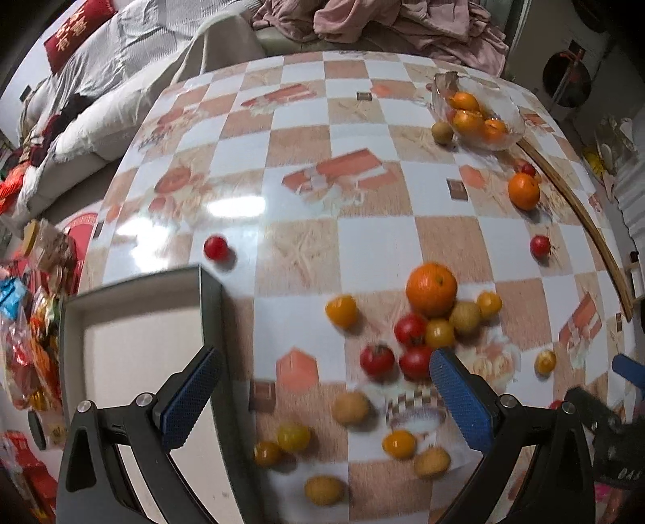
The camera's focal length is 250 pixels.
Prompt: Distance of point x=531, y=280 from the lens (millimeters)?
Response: 173 mm

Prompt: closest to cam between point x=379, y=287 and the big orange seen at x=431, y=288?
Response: The big orange seen at x=431, y=288

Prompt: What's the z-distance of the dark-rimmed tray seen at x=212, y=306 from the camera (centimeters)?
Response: 16.0 cm

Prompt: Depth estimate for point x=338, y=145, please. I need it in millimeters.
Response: 227 mm

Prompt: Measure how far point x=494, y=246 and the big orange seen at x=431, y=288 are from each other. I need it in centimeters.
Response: 9.6 cm

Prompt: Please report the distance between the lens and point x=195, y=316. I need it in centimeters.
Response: 17.8 cm

